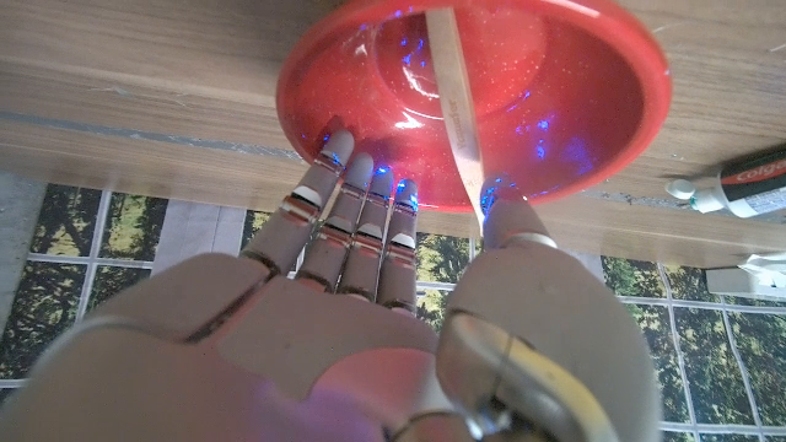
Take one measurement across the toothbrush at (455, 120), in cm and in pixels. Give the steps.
Actual span ≈ 1.5 cm
Endpoints: (444, 122), (474, 117)
Span in pixels = √((474 − 444)² + (122 − 117)²) = 30 px
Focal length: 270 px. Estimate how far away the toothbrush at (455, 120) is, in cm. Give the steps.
Distance = focal length × actual span ÷ span in pixels = 270 × 1.5 ÷ 30 = 13.5 cm
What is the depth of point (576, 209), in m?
0.330
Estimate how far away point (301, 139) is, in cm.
13.8
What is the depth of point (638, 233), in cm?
39.3
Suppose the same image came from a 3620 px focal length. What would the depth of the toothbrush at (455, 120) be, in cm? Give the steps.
Distance = focal length × actual span ÷ span in pixels = 3620 × 1.5 ÷ 30 = 181.0 cm
